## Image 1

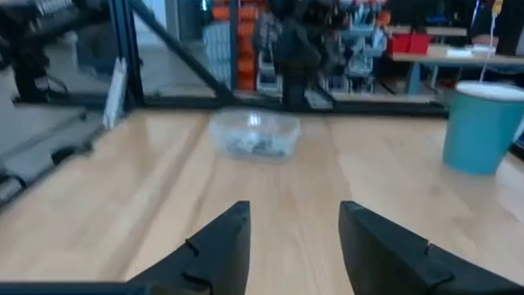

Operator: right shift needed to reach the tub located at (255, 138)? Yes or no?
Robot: No
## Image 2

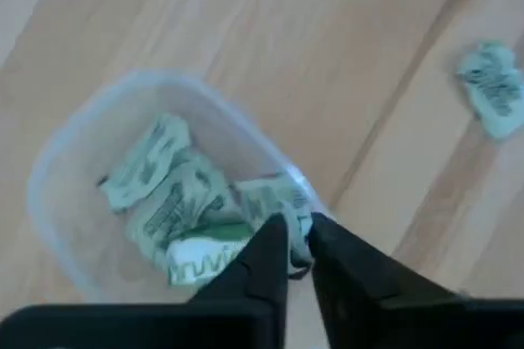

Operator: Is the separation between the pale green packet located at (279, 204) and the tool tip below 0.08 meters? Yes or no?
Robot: Yes
